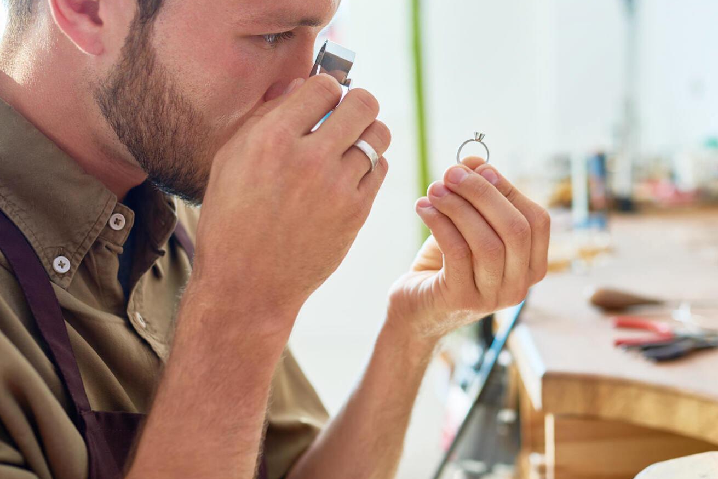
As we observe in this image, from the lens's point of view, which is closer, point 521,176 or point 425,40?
point 521,176

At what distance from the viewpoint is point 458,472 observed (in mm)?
1817

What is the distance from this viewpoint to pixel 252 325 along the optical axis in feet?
2.41

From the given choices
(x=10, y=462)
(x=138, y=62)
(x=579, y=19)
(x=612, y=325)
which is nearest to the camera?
(x=10, y=462)

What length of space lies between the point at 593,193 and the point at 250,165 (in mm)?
1847

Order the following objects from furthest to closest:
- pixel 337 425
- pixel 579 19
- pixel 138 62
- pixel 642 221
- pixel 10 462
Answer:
1. pixel 579 19
2. pixel 642 221
3. pixel 337 425
4. pixel 138 62
5. pixel 10 462

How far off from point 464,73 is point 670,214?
2224mm

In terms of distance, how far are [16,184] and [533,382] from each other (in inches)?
25.6

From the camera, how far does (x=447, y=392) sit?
2113 mm

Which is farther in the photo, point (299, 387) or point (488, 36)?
point (488, 36)

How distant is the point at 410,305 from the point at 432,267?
7cm

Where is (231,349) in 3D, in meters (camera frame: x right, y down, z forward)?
(-0.10, 0.09, 0.72)

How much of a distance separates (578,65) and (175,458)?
3981mm

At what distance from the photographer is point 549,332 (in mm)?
1260

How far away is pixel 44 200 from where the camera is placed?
83 cm

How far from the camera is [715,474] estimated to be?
0.72m

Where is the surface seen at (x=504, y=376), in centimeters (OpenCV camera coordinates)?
(27, 25, 157)

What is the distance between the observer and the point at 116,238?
90 cm

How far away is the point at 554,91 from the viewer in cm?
433

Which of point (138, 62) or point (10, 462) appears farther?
point (138, 62)

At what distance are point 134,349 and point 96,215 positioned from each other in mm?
138

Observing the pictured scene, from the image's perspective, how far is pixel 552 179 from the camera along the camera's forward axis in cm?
321

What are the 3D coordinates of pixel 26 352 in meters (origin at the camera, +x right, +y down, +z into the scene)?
(-0.27, 0.09, 0.72)
